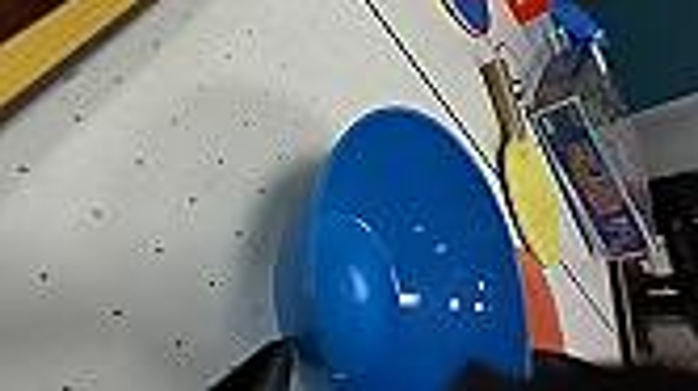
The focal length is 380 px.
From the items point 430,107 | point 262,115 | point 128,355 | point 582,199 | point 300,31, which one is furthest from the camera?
point 582,199

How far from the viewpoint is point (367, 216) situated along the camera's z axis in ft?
0.716

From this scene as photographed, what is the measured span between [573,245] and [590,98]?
221mm

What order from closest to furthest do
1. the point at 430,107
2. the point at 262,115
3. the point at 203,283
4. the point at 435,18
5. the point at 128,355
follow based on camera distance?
the point at 128,355, the point at 203,283, the point at 262,115, the point at 430,107, the point at 435,18

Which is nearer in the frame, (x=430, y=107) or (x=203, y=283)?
(x=203, y=283)

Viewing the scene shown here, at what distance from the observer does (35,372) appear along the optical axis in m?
0.115

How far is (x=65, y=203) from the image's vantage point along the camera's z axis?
13.0 cm

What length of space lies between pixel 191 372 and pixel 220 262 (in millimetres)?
43

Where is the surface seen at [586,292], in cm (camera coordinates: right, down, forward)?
(34.1, 13.9, 54.8)

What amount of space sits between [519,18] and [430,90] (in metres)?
0.420

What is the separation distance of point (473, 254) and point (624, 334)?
572 mm

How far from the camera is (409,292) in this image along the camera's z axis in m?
0.224

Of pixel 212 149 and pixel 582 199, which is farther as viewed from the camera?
pixel 582 199

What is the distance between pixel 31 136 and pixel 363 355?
0.171 m

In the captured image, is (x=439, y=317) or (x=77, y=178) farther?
(x=439, y=317)

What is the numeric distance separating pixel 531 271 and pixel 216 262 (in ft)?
1.116

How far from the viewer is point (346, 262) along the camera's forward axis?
204mm

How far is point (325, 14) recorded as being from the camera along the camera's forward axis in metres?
0.265

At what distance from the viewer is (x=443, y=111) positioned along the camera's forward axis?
0.360m

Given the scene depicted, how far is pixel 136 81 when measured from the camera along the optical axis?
0.519 feet

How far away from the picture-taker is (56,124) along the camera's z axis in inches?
5.28

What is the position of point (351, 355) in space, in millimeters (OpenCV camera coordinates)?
(1, 82, 196)

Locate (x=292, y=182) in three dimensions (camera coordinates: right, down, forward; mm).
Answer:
(-30, -7, 204)
